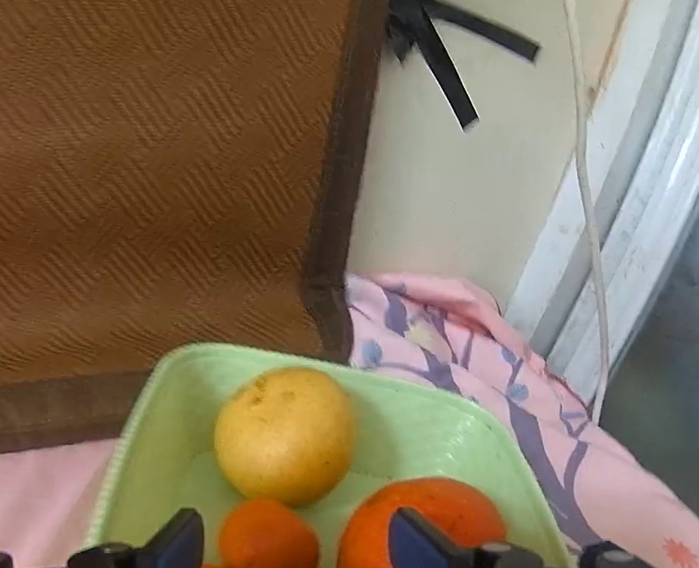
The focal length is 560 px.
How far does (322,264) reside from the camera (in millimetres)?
388

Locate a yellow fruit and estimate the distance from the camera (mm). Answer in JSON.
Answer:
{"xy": [284, 436], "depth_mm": 219}

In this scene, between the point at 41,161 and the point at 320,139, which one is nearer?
the point at 41,161

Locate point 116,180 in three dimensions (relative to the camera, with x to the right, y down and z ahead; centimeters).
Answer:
(-12.4, -6.0, 28.4)

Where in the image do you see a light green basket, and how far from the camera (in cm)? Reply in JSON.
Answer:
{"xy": [494, 433], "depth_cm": 26.7}

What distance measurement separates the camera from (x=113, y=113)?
0.268 m

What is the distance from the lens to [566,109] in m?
0.488

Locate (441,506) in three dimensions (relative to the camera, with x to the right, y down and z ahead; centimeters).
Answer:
(3.3, 7.6, 18.2)

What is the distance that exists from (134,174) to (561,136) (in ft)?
1.292

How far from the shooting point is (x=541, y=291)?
552 millimetres

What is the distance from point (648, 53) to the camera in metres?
0.449

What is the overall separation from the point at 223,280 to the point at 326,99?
0.427 ft

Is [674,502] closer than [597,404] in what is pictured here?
Yes

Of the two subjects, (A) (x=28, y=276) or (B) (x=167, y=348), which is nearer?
(A) (x=28, y=276)

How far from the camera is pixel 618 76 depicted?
0.476 m

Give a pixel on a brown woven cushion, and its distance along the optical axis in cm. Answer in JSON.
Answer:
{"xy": [50, 159], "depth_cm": 25.8}

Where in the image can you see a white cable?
(582, 159)

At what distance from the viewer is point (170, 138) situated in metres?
0.291

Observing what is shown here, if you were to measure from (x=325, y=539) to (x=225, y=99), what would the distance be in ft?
0.771

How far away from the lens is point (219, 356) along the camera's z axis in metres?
0.263

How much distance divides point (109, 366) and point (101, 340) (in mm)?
21
